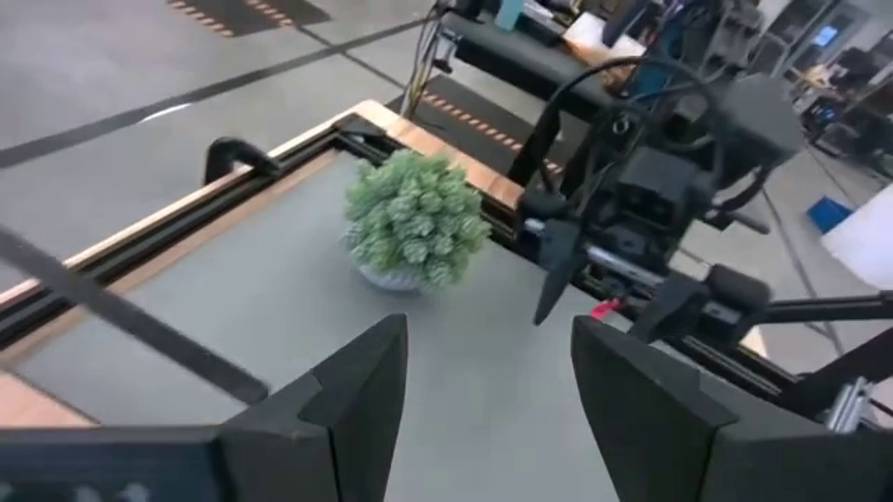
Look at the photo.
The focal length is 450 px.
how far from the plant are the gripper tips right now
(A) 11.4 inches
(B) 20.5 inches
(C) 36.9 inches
(A) 11.4 inches
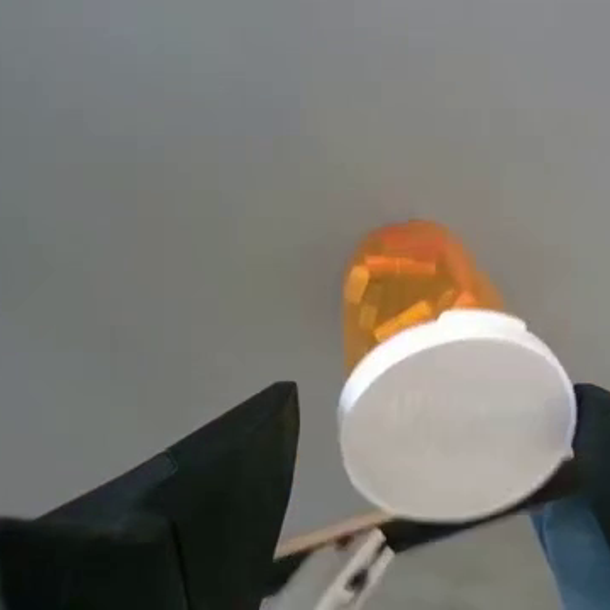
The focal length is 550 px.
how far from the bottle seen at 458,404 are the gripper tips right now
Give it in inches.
0.4 inches
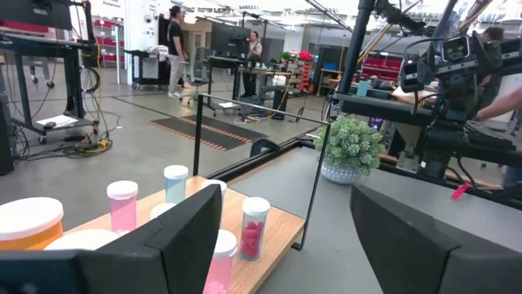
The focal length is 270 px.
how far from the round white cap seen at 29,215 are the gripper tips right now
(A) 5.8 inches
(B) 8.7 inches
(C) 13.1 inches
(B) 8.7 inches
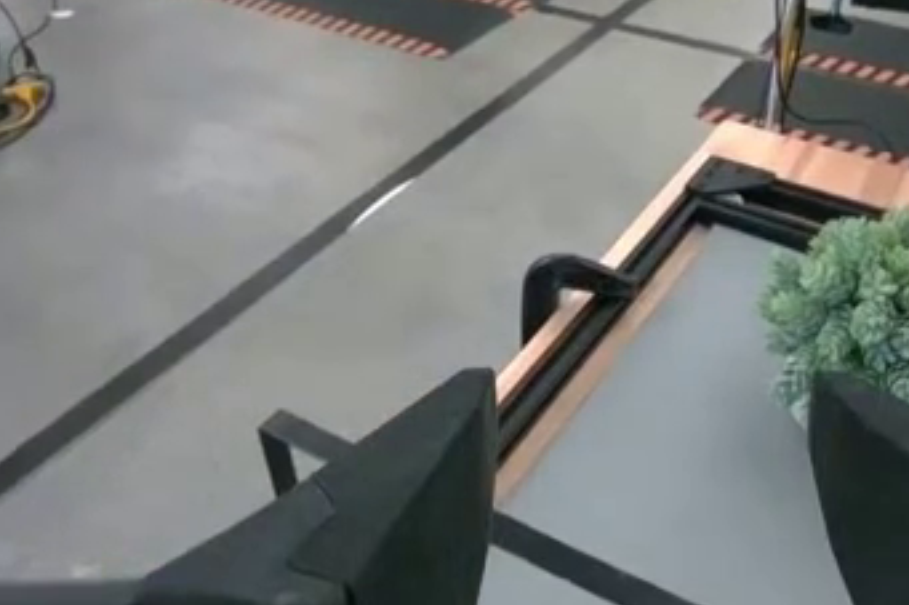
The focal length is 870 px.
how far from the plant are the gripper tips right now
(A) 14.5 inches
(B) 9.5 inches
(A) 14.5 inches
